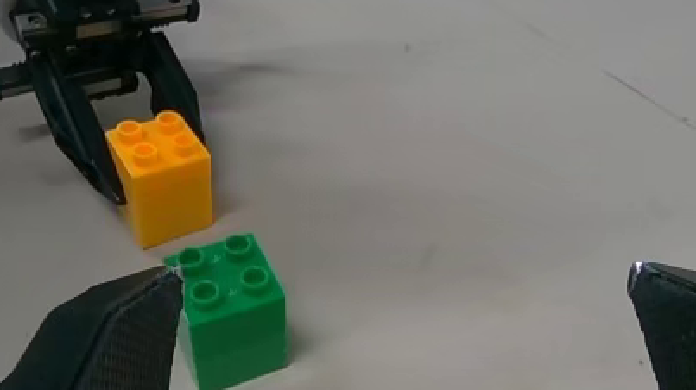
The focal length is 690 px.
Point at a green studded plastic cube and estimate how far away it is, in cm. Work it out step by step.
Position in the image: (234, 313)
Edge pixels: (211, 243), (250, 378)
Apparent size = sqrt((250 - 211)**2 + (378 - 243)**2) = 141 px
True size ~ 4.5 cm
Depth = focal length * true size / apparent size = 690 * 4.5 / 141 = 22.0 cm
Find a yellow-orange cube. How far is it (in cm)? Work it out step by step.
Position in the image: (164, 166)
Edge pixels: (152, 120), (177, 236)
Apparent size = sqrt((177 - 152)**2 + (236 - 120)**2) = 119 px
True size ~ 4.6 cm
Depth = focal length * true size / apparent size = 690 * 4.6 / 119 = 26.7 cm
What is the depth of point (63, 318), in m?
0.075
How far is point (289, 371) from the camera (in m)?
0.225
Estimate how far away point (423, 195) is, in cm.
29.5
